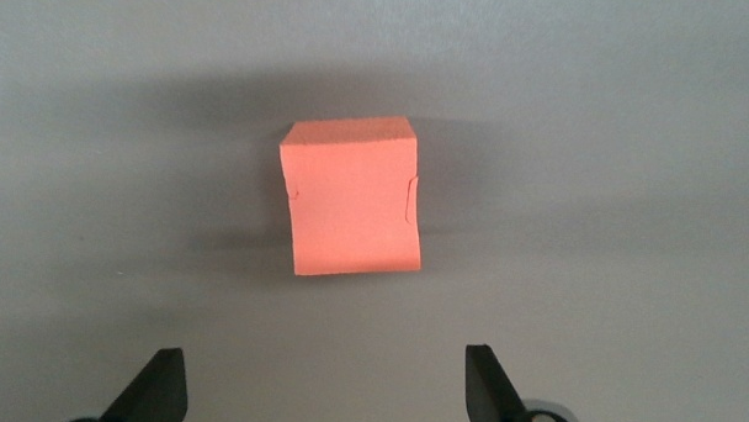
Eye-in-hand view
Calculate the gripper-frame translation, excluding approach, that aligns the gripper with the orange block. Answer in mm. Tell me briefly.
Go 9mm right and 47mm up.
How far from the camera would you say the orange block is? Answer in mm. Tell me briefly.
Looks like 217mm.
